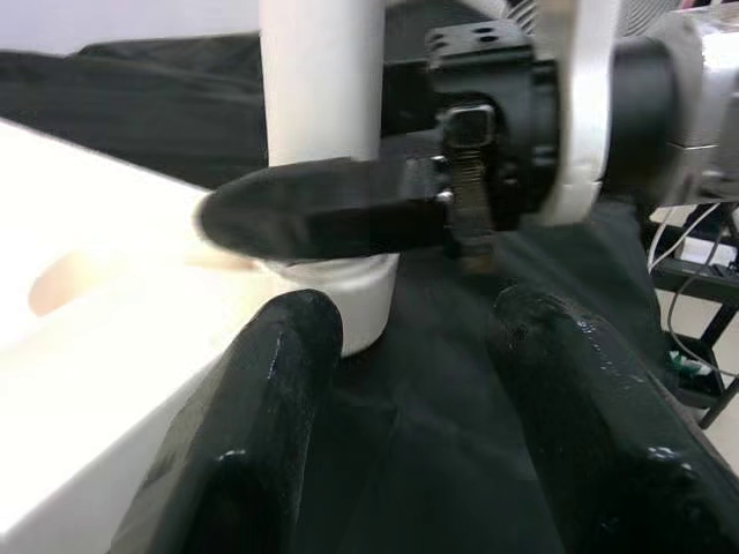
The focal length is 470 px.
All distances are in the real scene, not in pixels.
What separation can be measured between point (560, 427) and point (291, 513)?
0.134 feet

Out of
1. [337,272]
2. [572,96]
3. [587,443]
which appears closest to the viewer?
[587,443]

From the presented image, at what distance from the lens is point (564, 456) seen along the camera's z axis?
0.07 m

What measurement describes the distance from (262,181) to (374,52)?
49mm

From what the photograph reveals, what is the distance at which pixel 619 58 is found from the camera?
11.8 centimetres

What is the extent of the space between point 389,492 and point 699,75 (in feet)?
0.51

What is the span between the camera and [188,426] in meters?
0.06

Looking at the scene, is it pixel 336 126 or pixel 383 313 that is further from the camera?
pixel 383 313

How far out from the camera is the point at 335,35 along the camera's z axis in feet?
0.41

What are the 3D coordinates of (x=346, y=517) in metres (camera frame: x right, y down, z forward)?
(-0.009, 0.081, 0.155)

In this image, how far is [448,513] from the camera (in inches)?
6.19

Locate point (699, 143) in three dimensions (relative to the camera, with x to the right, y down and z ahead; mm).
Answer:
(84, -34, 119)

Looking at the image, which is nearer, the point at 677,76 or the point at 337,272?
the point at 677,76

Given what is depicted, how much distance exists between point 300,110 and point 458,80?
4.6cm

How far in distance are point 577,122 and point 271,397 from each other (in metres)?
0.10

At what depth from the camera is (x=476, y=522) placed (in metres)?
0.15

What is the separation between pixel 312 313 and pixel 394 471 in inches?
4.07

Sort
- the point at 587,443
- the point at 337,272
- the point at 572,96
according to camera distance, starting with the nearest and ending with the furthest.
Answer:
the point at 587,443 → the point at 572,96 → the point at 337,272

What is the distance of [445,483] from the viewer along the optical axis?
0.545ft

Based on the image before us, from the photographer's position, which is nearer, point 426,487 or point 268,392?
point 268,392

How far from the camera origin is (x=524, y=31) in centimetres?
12.8

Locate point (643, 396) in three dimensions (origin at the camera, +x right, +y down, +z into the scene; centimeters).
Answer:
(3.5, 1.6, 6.1)

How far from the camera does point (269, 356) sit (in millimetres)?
70
